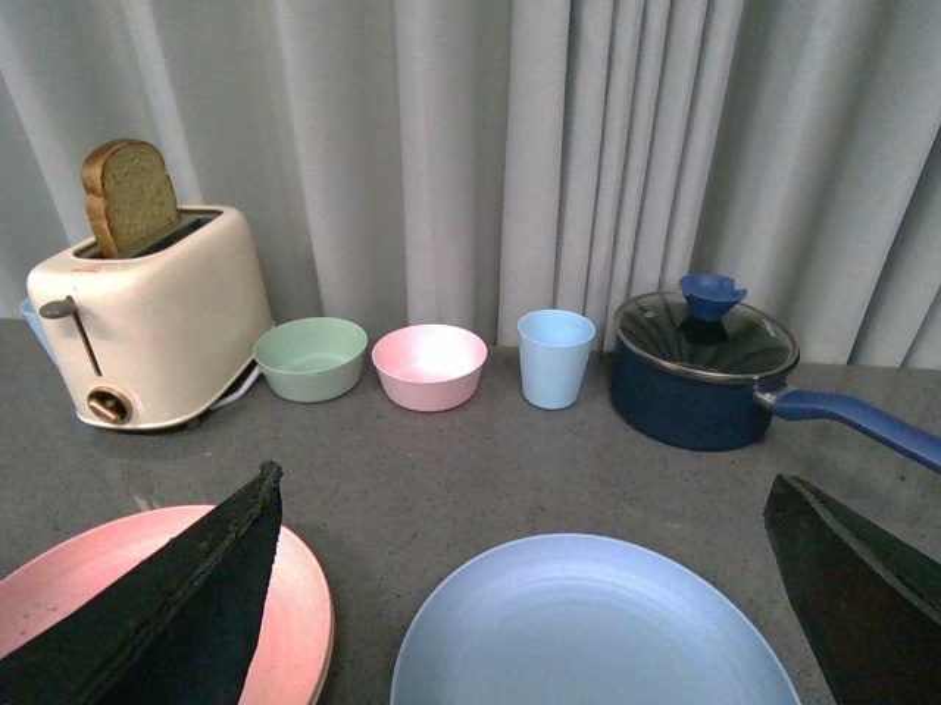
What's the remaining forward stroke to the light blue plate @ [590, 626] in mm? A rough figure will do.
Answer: 164
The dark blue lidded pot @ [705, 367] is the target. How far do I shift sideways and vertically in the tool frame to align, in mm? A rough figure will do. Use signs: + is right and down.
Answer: [191, 187]
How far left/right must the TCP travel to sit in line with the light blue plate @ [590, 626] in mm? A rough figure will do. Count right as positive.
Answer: 69
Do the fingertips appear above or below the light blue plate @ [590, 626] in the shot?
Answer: above
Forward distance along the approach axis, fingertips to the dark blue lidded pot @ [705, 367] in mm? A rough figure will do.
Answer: 355
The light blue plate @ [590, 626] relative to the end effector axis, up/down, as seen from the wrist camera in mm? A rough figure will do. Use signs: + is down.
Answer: 268
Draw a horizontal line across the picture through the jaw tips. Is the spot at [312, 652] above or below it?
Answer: below
